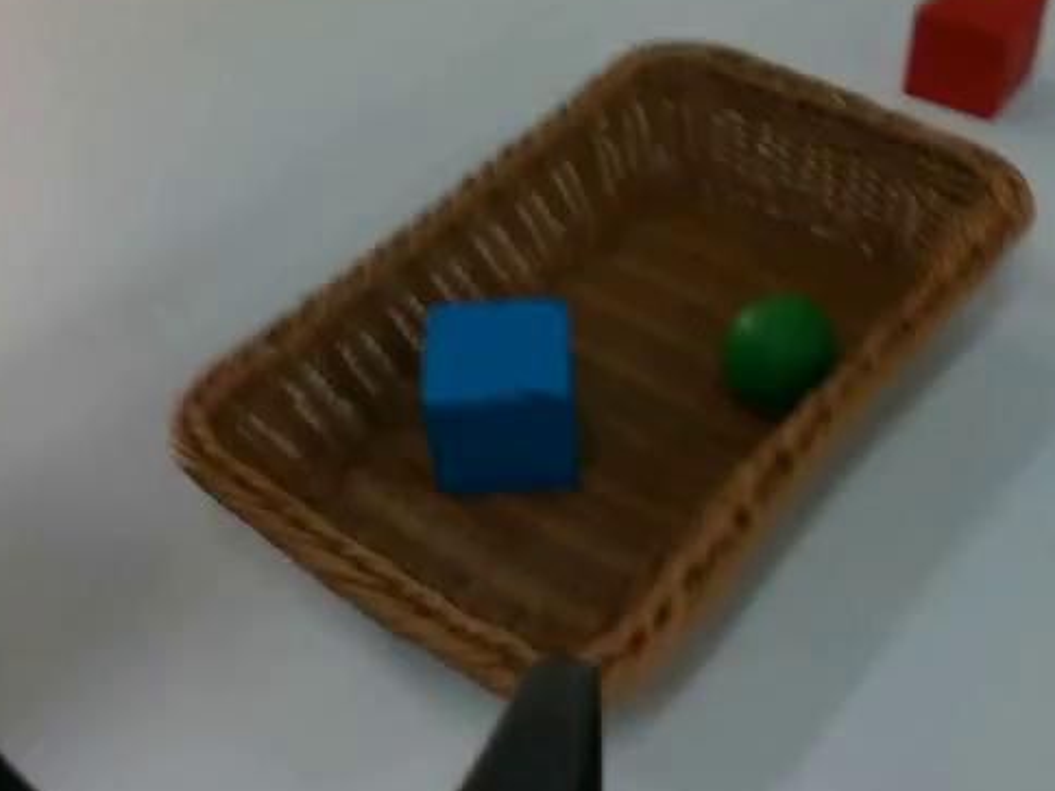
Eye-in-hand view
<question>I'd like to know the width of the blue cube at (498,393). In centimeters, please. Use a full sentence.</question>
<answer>The estimated width of the blue cube at (498,393) is 5.1 cm.</answer>
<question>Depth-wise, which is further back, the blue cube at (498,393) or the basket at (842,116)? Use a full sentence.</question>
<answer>Of the blue cube at (498,393) and the basket at (842,116), the one with the larger depth is the basket.</answer>
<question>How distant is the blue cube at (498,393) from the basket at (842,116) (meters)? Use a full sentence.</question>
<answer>The distance separating the basket at (842,116) and the blue cube at (498,393) is roughly 0.203 m.</answer>
